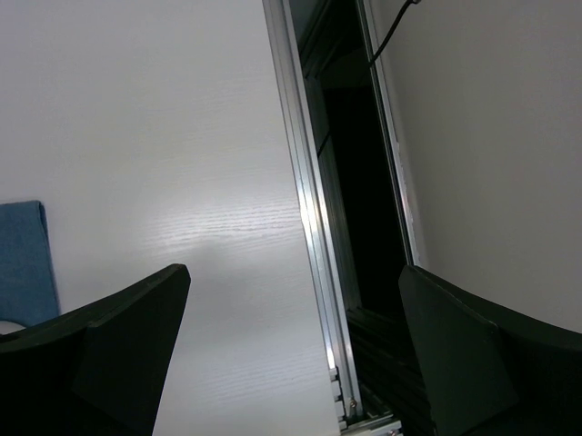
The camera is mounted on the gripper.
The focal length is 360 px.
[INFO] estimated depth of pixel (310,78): 108.1cm
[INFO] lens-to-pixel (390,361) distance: 70.8cm
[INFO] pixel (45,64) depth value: 42.1cm
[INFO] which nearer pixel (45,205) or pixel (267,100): pixel (45,205)
